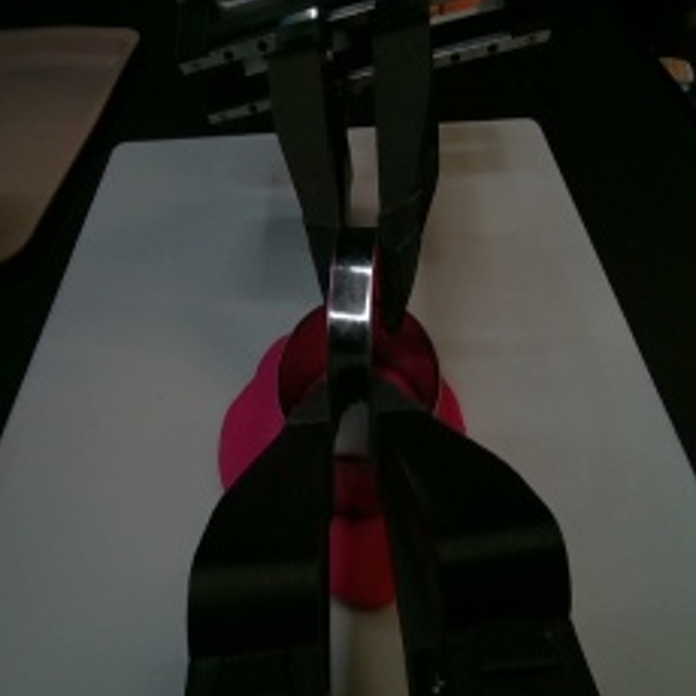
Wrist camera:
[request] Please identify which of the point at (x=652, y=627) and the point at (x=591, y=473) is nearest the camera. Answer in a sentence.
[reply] It's the point at (x=652, y=627).
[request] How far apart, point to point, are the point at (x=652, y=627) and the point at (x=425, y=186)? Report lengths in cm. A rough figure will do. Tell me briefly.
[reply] About 13 cm, straight-line.
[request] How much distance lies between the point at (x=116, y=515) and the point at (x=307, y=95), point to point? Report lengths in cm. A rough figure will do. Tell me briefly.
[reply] roughly 14 cm
